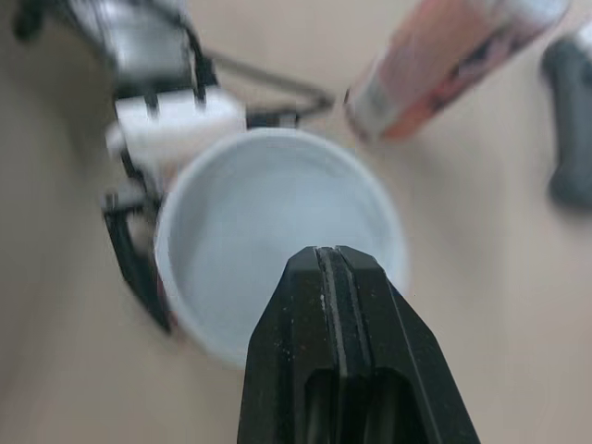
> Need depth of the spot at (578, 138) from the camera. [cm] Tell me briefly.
Relative to the camera, the spot at (578, 138) sits at a depth of 38.5cm.
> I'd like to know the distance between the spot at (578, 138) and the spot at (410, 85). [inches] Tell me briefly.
distance from the spot at (578, 138) to the spot at (410, 85) is roughly 10.5in
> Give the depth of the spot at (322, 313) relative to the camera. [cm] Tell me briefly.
The distance from the camera to the spot at (322, 313) is 6.4cm.
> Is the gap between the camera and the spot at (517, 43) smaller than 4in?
No
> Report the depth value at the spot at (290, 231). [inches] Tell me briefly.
The depth of the spot at (290, 231) is 4.6in.
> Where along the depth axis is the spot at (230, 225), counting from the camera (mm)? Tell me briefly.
From the lens, the spot at (230, 225) is about 110mm away.
